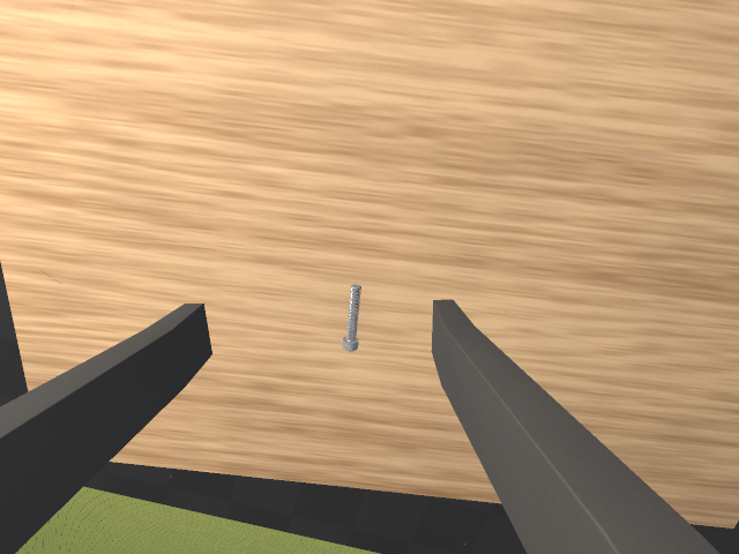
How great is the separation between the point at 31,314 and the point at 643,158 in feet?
0.969

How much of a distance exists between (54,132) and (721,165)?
0.931 feet

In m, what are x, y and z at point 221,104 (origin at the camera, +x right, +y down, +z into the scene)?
(-0.062, -0.072, 0.153)

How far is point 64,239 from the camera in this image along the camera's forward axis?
173mm

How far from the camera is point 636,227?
16.5 centimetres

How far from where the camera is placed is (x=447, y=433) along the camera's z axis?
0.203 meters

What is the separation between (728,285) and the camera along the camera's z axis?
172 millimetres

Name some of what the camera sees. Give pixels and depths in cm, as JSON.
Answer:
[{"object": "bolt", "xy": [352, 320], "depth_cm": 17.6}]

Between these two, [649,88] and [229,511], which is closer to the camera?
[649,88]

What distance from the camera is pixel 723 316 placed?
17.7cm

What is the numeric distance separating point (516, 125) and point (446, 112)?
0.098 ft

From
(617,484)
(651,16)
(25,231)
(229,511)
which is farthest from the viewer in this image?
(229,511)

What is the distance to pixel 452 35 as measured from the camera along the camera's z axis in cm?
14.4

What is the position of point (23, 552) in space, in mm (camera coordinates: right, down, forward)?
(-1505, 1199, 1609)

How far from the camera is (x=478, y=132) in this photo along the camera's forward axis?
0.154m

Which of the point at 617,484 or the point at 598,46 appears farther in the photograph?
the point at 598,46

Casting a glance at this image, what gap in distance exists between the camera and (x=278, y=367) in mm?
192

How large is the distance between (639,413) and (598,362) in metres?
0.040
